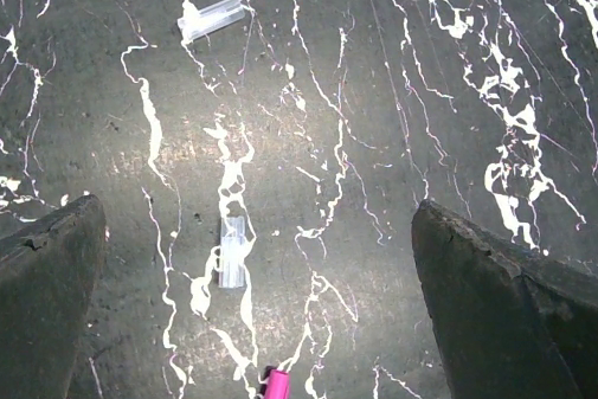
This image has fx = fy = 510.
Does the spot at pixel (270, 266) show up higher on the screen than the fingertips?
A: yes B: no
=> B
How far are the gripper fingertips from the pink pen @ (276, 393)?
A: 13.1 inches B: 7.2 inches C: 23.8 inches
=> B
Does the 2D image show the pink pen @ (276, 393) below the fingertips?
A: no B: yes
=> B
